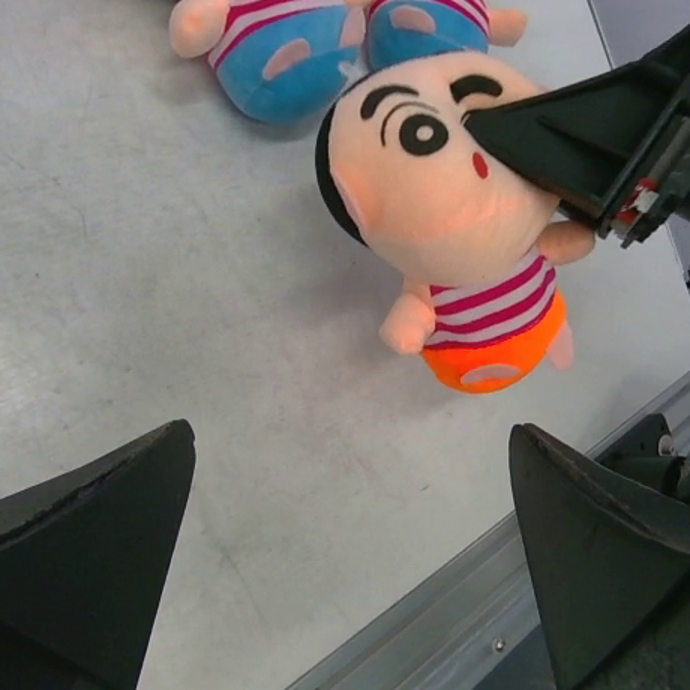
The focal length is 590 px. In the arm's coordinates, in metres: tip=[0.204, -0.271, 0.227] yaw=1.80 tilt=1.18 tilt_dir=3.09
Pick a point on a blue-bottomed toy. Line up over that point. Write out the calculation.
Blue-bottomed toy: at (281, 56)
Where the gripper would land: (153, 462)
Gap right in the image ≈ 0.030 m
Gap up in the image ≈ 0.216 m
Image right, in the arm's axes = (cos(yaw), sin(yaw)) = (cos(1.80), sin(1.80)) = (-0.227, 0.974)
Image up, in the arm's axes = (-sin(yaw), cos(yaw)) = (-0.974, -0.227)
Move = gap right × image right + gap up × image up = 0.030 × (-0.227, 0.974) + 0.216 × (-0.974, -0.227) = (-0.217, -0.020) m
Goal = tip + move = (0.204, -0.271) + (-0.217, -0.020) = (-0.013, -0.291) m
Distance to move = √((-0.217)² + (-0.020)²) = 0.218 m
Lined up to begin with (within 0.02 m)? 0.218 ≥ 0.02, so no
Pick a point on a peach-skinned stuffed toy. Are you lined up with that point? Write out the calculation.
Peach-skinned stuffed toy: at (471, 236)
Where the gripper would land: (153, 462)
Gap right in the image ≈ 0.094 m
Gap up in the image ≈ 0.099 m
Image right, in the arm's axes = (cos(yaw), sin(yaw)) = (cos(1.80), sin(1.80)) = (-0.227, 0.974)
Image up, in the arm's axes = (-sin(yaw), cos(yaw)) = (-0.974, -0.227)
Move = gap right × image right + gap up × image up = 0.094 × (-0.227, 0.974) + 0.099 × (-0.974, -0.227) = (-0.118, 0.069) m
Goal = tip + move = (0.204, -0.271) + (-0.118, 0.069) = (0.086, -0.202) m
Distance to move = √((-0.118)² + 0.069²) = 0.137 m
Lined up (within 0.02 m)? 0.137 ≥ 0.02, so no
